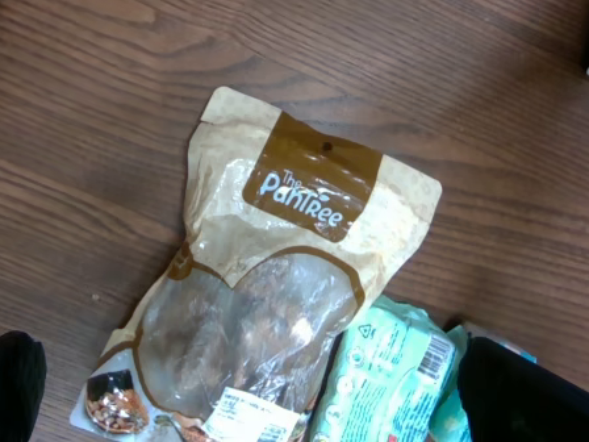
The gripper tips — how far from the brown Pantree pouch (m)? Around 0.164 m to the brown Pantree pouch.
